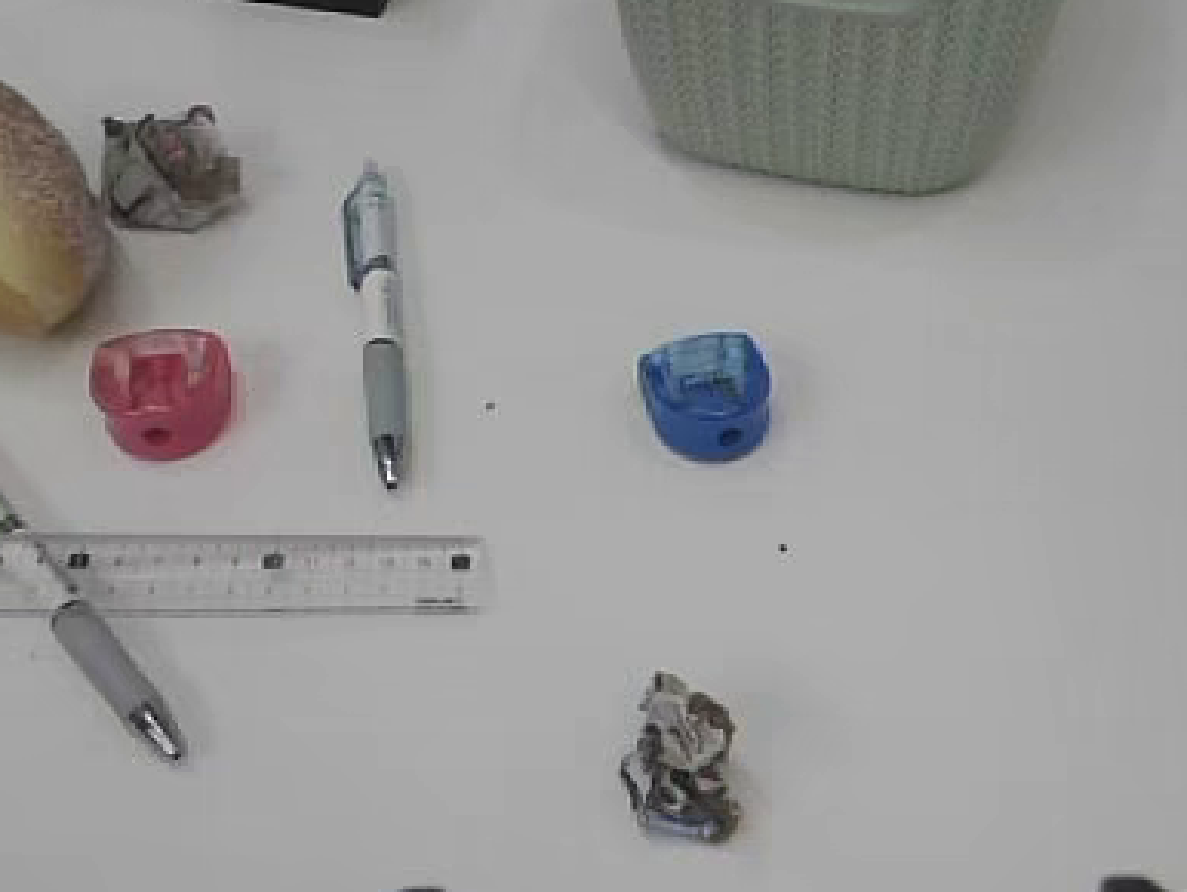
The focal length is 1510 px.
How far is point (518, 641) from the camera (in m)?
0.41
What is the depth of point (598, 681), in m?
0.40
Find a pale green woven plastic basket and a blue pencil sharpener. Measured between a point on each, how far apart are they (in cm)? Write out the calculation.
Pale green woven plastic basket: pixel (865, 59), depth ≈ 47.4 cm
Blue pencil sharpener: pixel (705, 389), depth ≈ 44.2 cm
Difference in the image plane ≈ 11.8 cm
Depth difference = 47.4 − 44.2 = 3.2 cm
Distance = √(difference in the image plane² + depth difference²) = √(11.8² + 3.2²) = 12.2 cm
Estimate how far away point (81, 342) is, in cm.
47.2
